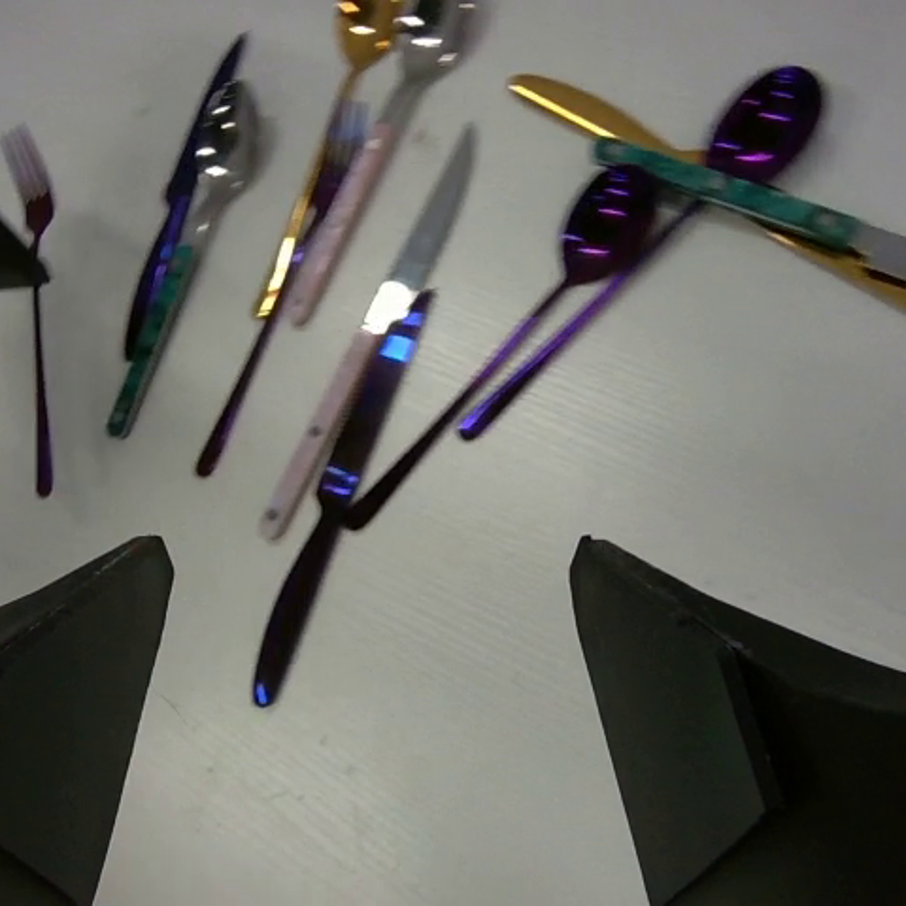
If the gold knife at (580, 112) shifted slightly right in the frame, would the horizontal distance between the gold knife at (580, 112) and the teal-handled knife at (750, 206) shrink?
Yes
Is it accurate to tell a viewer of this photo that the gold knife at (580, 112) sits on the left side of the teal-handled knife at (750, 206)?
Yes
